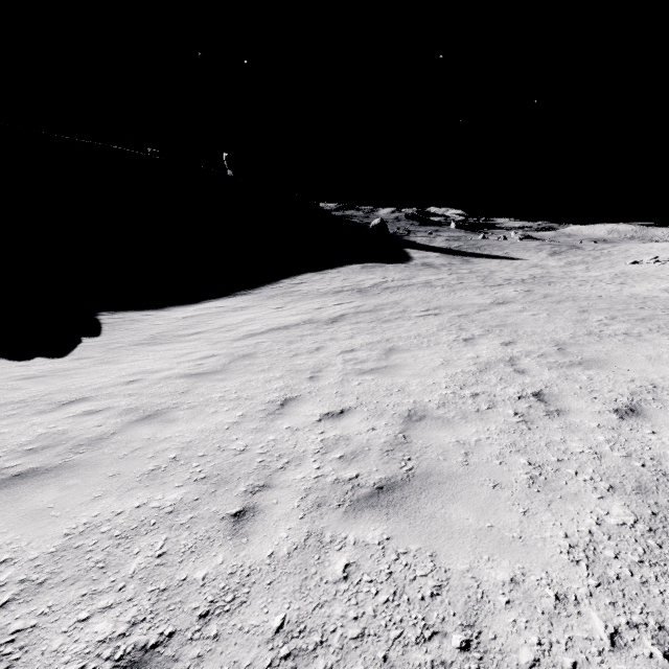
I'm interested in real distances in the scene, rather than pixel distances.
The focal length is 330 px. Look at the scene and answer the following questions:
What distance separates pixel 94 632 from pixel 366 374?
5.55m

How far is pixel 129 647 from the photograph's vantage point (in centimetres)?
202

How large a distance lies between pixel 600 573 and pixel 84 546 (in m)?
4.01

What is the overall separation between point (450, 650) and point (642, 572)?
1564 mm

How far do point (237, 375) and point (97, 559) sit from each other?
4.96 m

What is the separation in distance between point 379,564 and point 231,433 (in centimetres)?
289

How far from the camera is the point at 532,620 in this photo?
2078 mm

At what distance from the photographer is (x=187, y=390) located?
261 inches

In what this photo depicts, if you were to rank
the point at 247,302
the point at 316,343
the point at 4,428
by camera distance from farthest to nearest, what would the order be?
1. the point at 247,302
2. the point at 316,343
3. the point at 4,428

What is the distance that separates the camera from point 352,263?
129 ft

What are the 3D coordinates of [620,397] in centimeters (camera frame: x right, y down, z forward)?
(443, 98, 518)

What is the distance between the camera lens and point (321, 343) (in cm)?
1053

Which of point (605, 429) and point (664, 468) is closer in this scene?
point (664, 468)

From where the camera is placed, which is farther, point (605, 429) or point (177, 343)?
point (177, 343)

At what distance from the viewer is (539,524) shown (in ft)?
9.27

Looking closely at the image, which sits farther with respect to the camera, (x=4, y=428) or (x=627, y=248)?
(x=627, y=248)

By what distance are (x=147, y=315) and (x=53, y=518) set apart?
55.5 feet

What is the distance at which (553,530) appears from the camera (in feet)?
9.03

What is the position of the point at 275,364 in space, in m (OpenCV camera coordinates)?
(-1.50, 0.76, 8.48)

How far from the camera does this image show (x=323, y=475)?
12.0 ft

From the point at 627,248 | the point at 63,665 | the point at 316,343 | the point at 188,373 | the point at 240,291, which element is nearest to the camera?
the point at 63,665

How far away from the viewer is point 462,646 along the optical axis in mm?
1951

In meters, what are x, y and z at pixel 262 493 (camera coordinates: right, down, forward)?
(-0.73, 1.63, 3.42)
